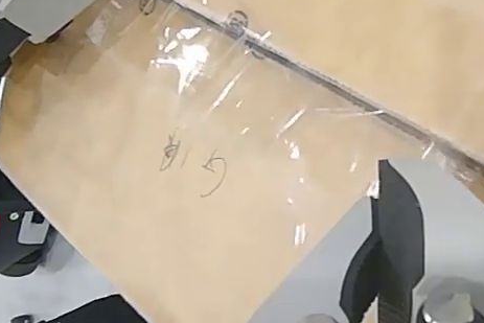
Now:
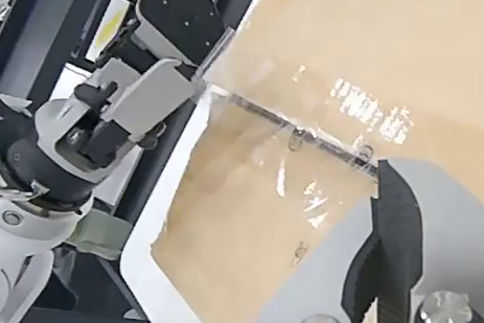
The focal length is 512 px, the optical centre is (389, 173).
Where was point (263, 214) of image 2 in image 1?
[117, 99]
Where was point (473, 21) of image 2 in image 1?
out of view
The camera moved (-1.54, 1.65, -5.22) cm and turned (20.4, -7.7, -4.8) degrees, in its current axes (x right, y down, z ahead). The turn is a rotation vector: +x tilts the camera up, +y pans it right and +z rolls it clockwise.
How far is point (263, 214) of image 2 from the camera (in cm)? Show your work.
Match in image 1: (117, 99)
Lens distortion: small
With the camera's turn undone = (117, 99) rotated by (-20.4, 7.7, 4.8) degrees = (198, 264)
Parallax in x = 198 - 263 = -65 px
Pixels from centre = 198 - 389 = -191 px
Depth = (focal length · move right - pixels from centre · move ahead) / parallax = (512 · (-1.54) - (-191) · (-5.22)) / (-65) = (-788.48 - 997.02) / (-65) = -1785.5 / (-65) = 27.5 cm
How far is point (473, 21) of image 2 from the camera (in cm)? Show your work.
Match in image 1: out of view, so can't triangulate
Depth ≈ 22.7 cm
